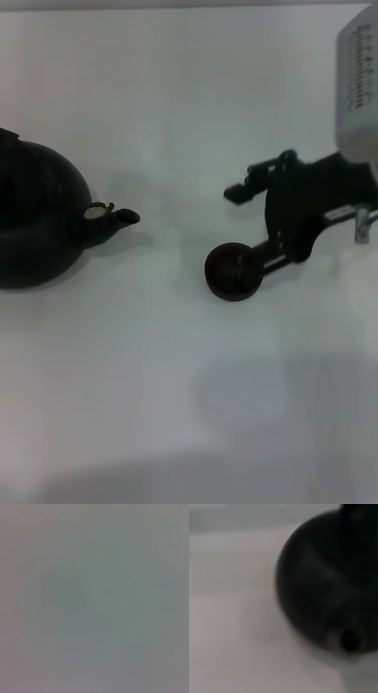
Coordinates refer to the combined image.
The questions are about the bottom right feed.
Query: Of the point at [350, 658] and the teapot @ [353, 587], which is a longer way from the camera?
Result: point at [350, 658]
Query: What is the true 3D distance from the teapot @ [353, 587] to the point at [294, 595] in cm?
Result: 4.5
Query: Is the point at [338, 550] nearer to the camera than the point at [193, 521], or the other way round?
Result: point at [338, 550]
